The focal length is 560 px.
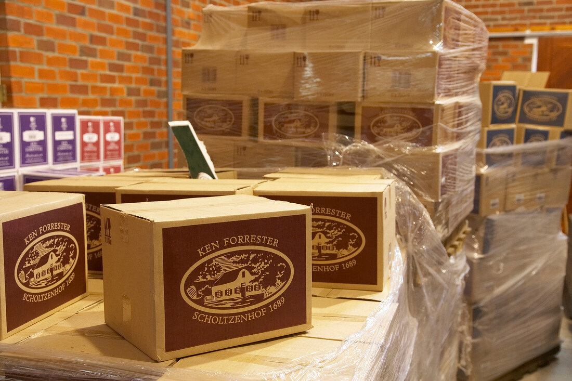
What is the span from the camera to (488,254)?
324 cm

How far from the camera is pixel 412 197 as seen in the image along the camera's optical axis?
1874 mm

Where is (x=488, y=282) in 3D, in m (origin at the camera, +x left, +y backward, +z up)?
(-1.17, -3.24, -0.53)

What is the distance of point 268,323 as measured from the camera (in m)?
1.15

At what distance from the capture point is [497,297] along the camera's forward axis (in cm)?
327

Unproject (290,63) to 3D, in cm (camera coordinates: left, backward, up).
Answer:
(-2, -216, 49)

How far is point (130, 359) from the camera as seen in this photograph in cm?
105

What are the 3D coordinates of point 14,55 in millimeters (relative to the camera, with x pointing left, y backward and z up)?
(1285, -2645, 639)

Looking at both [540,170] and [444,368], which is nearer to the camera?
[444,368]

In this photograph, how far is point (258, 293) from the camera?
1134mm

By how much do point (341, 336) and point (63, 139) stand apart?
167 centimetres

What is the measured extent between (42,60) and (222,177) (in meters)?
1.42

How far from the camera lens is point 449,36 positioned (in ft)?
6.98

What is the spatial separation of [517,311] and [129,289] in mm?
2901

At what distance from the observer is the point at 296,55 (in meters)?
2.14

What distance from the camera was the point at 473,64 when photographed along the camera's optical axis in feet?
8.14

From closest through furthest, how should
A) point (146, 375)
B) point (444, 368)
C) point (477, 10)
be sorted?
point (146, 375) < point (444, 368) < point (477, 10)

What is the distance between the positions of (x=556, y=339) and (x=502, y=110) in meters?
1.55

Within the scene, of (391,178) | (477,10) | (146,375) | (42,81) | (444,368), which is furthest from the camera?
(477,10)

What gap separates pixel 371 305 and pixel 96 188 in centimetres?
80

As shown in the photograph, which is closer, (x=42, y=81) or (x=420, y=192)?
(x=420, y=192)

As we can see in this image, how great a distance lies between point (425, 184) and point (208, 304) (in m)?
1.22
